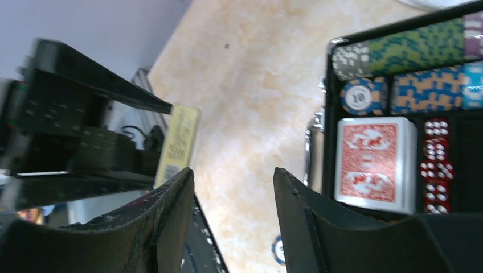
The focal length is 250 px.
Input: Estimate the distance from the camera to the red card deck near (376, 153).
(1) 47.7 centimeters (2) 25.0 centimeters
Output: 2
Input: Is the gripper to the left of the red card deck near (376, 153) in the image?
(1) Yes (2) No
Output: 1
